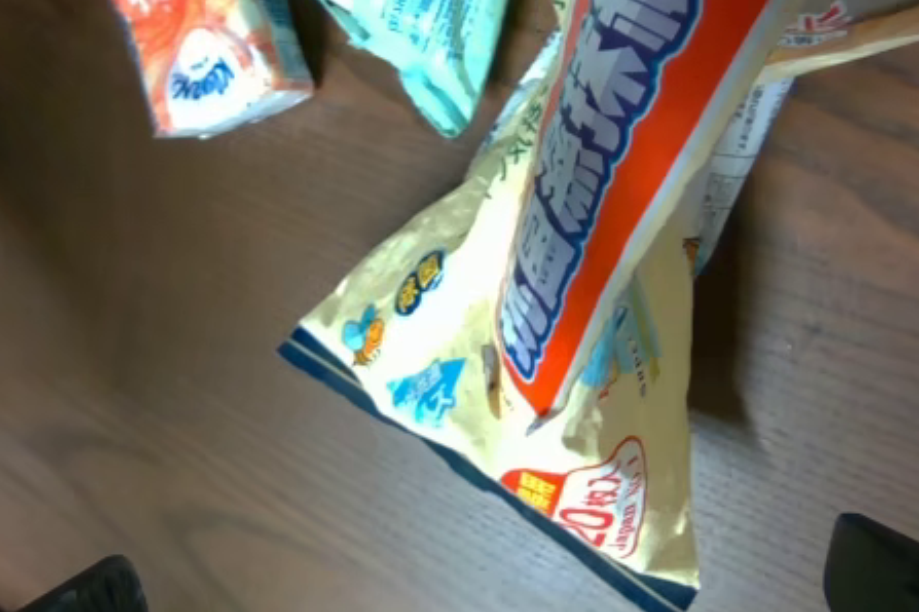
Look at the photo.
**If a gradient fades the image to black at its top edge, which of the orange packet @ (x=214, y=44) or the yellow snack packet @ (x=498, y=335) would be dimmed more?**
The orange packet

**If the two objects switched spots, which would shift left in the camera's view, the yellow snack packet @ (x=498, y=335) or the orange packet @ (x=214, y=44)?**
The yellow snack packet

